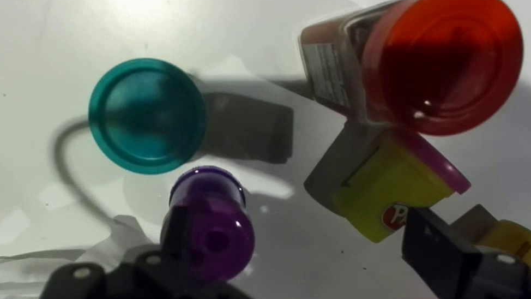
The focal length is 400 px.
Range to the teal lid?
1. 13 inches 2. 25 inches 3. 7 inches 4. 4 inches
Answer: 3. 7 inches
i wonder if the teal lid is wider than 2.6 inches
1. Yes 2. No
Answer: 2. No
